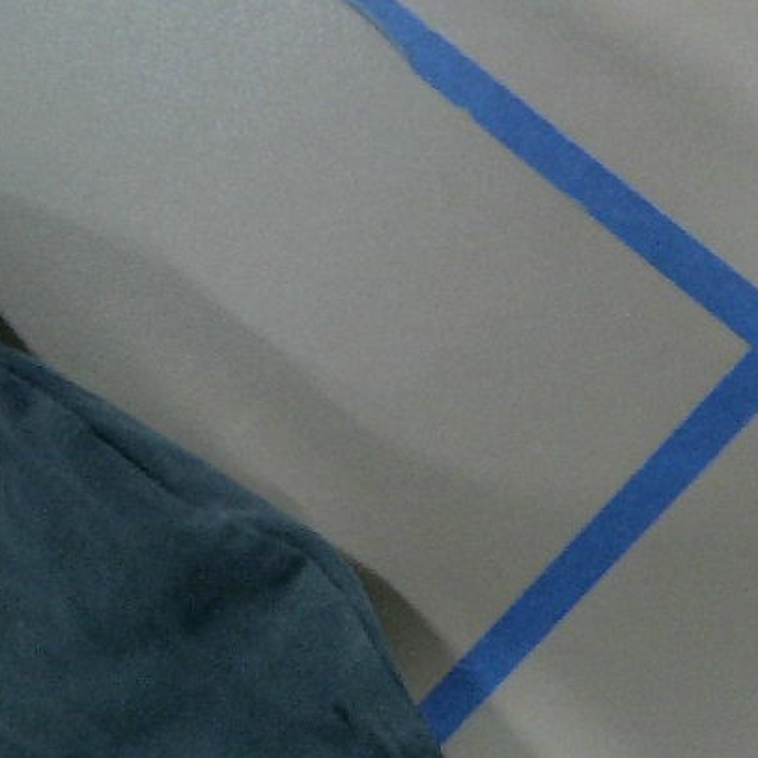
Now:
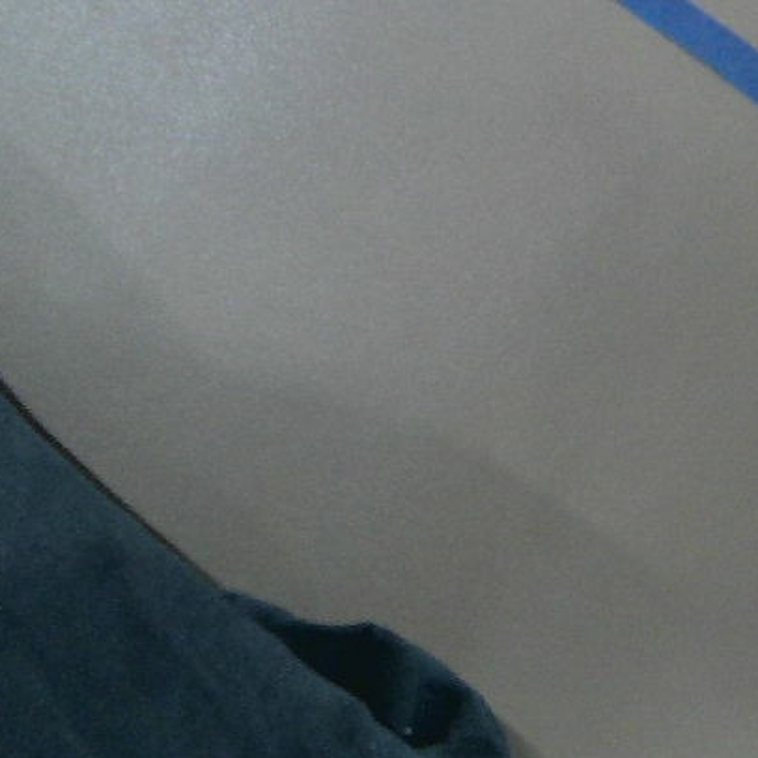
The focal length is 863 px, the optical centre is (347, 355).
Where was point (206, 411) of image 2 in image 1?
out of view
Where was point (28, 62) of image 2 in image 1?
out of view
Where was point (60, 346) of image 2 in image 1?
out of view
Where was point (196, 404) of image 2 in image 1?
out of view
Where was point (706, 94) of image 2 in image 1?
out of view
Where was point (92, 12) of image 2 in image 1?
out of view
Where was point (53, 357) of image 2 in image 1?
out of view
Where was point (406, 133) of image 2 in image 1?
out of view
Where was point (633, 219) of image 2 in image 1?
out of view
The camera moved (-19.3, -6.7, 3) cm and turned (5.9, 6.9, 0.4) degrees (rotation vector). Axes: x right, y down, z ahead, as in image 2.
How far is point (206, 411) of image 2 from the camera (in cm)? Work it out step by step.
Match in image 1: out of view, so can't triangulate
Depth ≈ 19.9 cm
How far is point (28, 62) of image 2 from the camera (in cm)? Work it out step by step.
Match in image 1: out of view, so can't triangulate
Depth ≈ 21.0 cm
